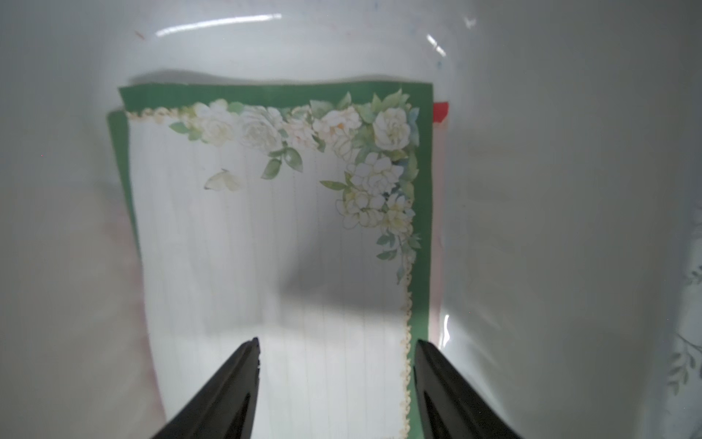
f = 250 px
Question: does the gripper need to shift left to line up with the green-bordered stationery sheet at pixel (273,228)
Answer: Yes

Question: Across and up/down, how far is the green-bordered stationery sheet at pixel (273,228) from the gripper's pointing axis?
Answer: Left by 2.9 cm; up by 3.6 cm

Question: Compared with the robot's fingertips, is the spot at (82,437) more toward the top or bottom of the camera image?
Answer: Bottom

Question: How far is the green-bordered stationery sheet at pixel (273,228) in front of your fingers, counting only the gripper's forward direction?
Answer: 2.9 cm

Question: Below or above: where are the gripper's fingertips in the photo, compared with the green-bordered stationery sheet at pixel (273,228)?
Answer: Below

